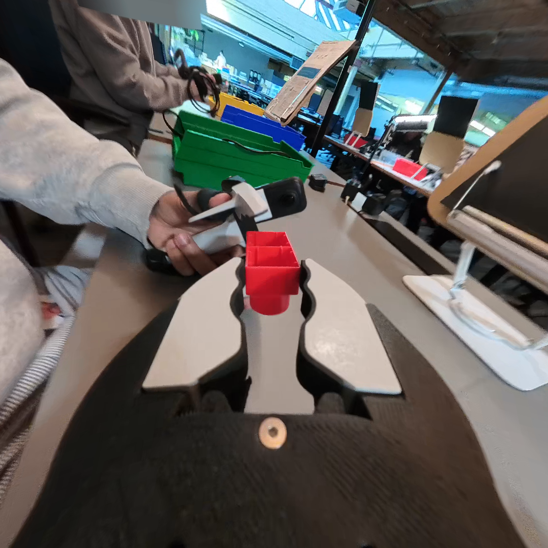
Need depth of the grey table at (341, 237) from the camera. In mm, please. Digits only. 516
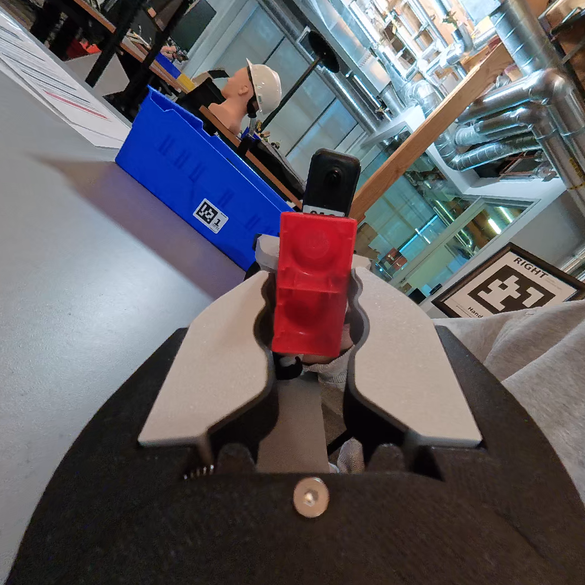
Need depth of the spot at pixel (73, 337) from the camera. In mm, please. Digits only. 176
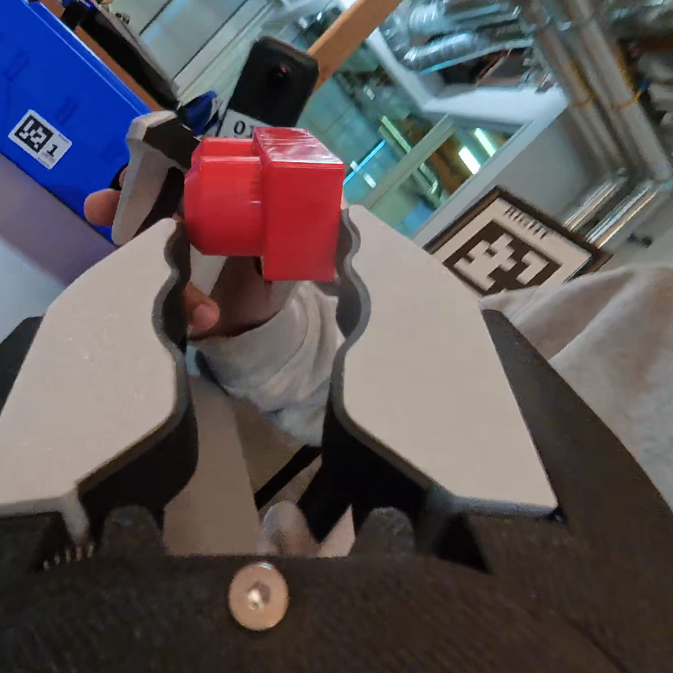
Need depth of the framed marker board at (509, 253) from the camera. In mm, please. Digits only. 982
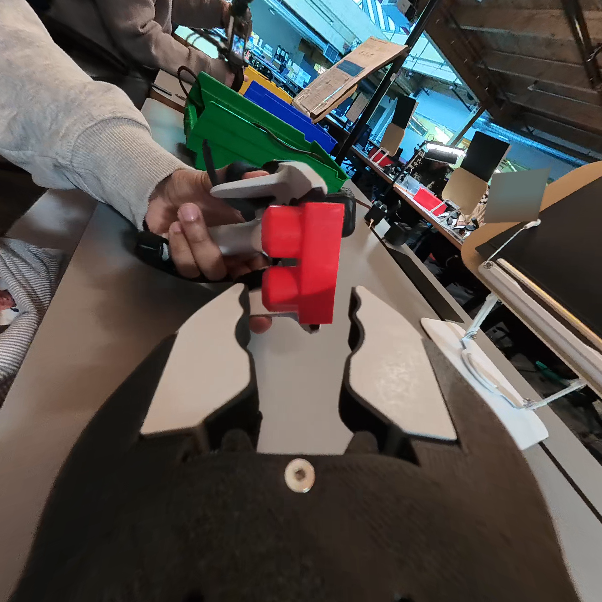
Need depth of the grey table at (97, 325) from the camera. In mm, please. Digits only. 177
